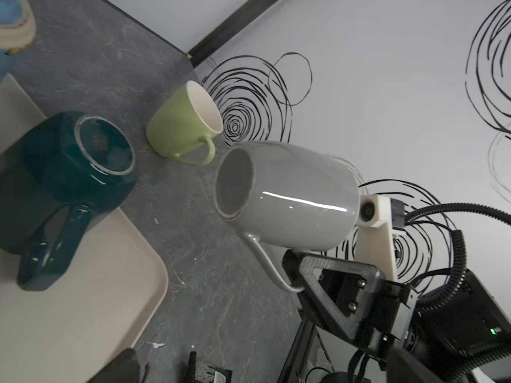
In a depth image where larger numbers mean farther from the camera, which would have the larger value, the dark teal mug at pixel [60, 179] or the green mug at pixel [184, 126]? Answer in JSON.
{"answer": "the green mug"}

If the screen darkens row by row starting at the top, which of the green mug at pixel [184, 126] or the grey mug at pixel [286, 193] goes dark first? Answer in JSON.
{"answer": "the green mug"}

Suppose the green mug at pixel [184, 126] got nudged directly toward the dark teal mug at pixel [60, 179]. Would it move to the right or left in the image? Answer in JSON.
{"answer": "left"}

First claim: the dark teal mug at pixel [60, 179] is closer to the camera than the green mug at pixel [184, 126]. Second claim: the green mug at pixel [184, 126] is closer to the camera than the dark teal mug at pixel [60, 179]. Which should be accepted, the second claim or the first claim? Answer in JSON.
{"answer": "the first claim"}

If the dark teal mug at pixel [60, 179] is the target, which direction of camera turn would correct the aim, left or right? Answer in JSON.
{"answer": "left"}

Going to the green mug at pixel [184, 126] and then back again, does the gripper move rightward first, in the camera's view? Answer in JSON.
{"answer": "no"}

